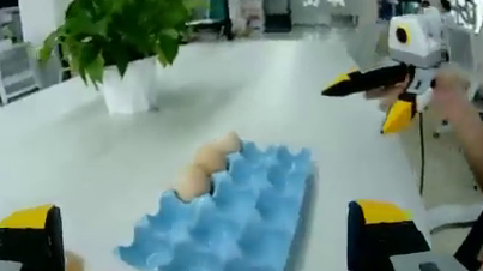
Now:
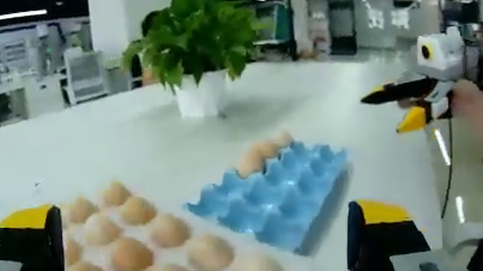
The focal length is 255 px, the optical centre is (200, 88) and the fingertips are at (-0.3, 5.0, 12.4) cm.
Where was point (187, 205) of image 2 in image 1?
[119, 250]
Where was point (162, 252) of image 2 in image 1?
out of view
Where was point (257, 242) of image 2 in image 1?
out of view
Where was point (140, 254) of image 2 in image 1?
out of view
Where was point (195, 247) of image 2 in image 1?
out of view
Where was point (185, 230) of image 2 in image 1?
out of view
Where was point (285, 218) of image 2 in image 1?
[249, 259]
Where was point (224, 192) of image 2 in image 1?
[164, 225]
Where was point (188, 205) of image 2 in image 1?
[120, 249]
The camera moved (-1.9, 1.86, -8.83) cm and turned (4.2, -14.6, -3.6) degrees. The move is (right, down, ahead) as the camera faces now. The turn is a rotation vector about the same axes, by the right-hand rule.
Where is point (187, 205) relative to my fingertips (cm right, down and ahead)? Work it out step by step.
In image 1: (119, 250)
Lens distortion: too large to triangulate
Estimated depth: about 28.2 cm
Right of the camera: about -1.6 cm
Down from the camera: about 14.0 cm
From the fingertips = (right, down, depth) - fingertips = (-1.6, 14.0, 28.2) - (-0.3, 5.0, 12.4) = (-1.3, 9.0, 15.8) cm
Is that point where the fingertips would close? no
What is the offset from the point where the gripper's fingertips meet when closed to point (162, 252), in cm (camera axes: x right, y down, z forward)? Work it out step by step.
In image 1: out of view, so can't triangulate
Estimated depth: about 20.3 cm
Right of the camera: about -3.6 cm
Down from the camera: about 15.5 cm
From the fingertips = (right, down, depth) - fingertips = (-3.6, 15.5, 20.3) - (-0.3, 5.0, 12.4) = (-3.3, 10.5, 7.9) cm
Is that point where the fingertips would close? no
